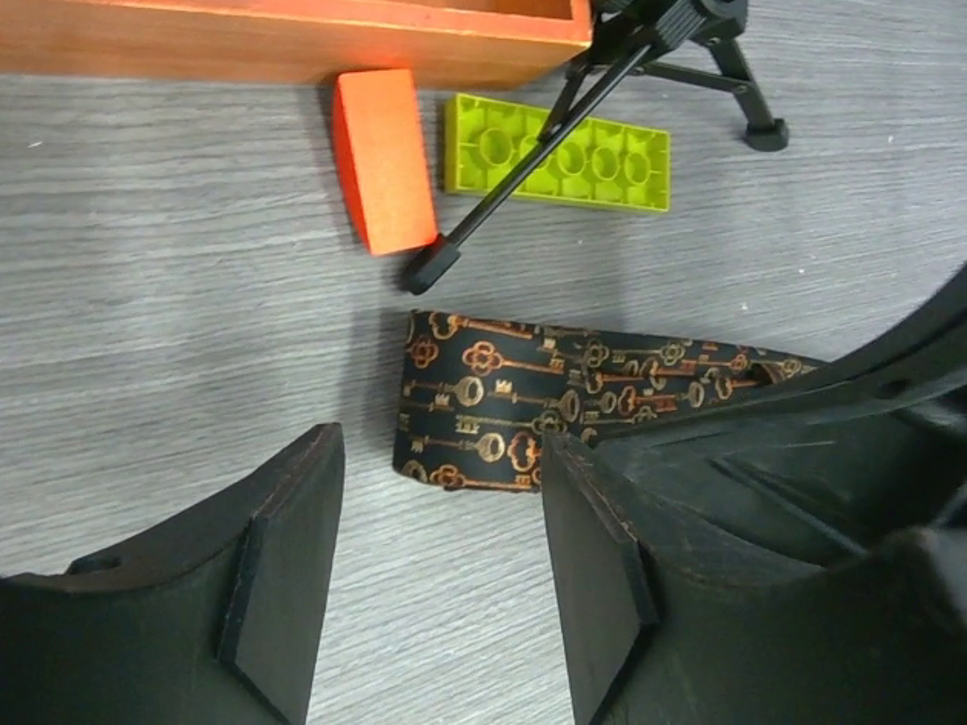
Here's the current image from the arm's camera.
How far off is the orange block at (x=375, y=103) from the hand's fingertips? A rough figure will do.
11 centimetres
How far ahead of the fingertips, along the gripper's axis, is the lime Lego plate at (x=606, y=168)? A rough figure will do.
14 centimetres
